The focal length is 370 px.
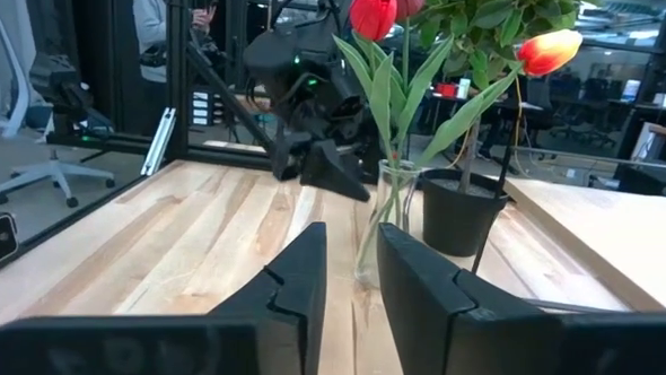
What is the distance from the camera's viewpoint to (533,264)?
52.8cm

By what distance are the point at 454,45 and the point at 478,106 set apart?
136mm

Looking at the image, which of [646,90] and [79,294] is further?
[646,90]

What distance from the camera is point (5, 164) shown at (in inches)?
101.47

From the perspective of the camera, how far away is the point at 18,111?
6.404ft

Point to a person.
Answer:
(152,25)

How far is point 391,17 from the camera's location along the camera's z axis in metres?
0.277

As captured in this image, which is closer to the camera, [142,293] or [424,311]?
[424,311]

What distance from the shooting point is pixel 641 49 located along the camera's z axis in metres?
4.056

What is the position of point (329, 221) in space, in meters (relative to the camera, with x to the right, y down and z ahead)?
(-0.007, 0.053, 0.578)

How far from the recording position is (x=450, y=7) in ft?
1.357

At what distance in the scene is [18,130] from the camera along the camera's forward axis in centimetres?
197.0

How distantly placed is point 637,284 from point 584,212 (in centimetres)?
11.5

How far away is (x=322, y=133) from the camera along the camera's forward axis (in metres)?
0.393

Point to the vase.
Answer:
(391,217)

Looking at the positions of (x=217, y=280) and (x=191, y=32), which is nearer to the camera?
(x=217, y=280)

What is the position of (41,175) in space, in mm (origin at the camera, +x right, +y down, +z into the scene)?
(-1812, -74, 2219)

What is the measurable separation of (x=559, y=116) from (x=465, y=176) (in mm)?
4663

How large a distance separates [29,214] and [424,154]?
7.931ft
